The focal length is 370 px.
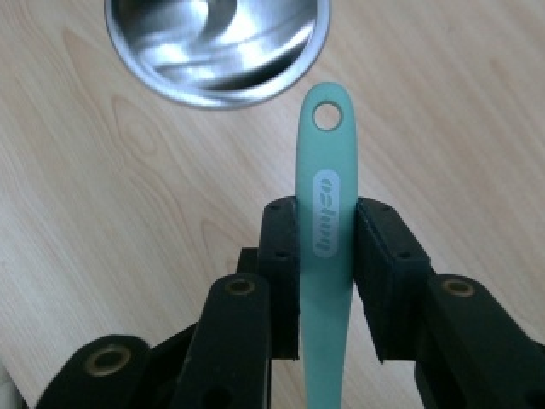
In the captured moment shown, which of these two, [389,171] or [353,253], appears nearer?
[353,253]

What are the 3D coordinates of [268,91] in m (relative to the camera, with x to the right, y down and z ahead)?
(-0.002, -0.073, 0.237)

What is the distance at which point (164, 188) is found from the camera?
229 millimetres

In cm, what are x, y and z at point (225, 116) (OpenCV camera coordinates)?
(-2.9, -5.5, 23.6)

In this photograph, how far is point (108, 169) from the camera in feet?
0.754

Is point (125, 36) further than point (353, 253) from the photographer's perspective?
Yes

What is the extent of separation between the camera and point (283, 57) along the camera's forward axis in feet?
0.787

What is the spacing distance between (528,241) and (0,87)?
1.131 feet

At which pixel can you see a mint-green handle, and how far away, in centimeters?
(326,222), 10.0 centimeters

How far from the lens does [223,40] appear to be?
0.239 meters

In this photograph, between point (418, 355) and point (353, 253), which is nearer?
point (418, 355)

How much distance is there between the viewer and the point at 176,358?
0.067 meters

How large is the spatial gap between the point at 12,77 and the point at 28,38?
28 mm

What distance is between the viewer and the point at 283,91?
9.39 inches

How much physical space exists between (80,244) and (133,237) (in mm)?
30

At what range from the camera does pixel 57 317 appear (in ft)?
0.708

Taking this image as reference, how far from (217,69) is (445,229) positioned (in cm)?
17.7

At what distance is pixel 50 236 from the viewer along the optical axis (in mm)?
223
